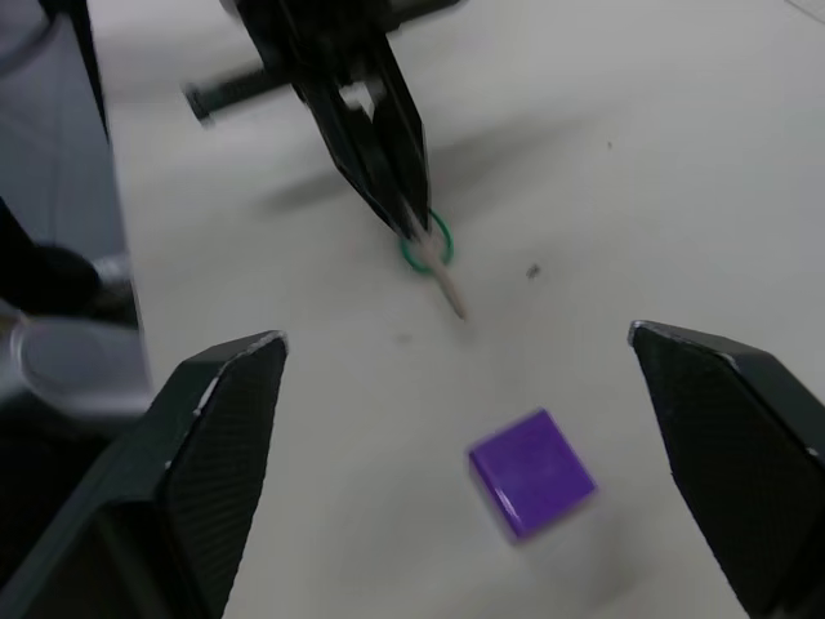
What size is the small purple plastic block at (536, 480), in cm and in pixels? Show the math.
Physical span ≈ 3.0 cm
Opposite edges: (504, 429), (558, 516)
Span in pixels = √((558 - 504)² + (516 - 429)²) = 102 px
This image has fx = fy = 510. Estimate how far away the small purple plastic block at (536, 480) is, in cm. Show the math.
Depth = focal length × physical span / span in pixels = 510 × 3.0 / 102 = 15.0 cm
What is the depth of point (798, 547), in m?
0.061
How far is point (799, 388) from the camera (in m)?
0.067
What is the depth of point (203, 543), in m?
0.063
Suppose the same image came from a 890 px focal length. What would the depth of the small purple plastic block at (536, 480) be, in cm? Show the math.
Depth = focal length × physical span / span in pixels = 890 × 3.0 / 102 = 26.2 cm
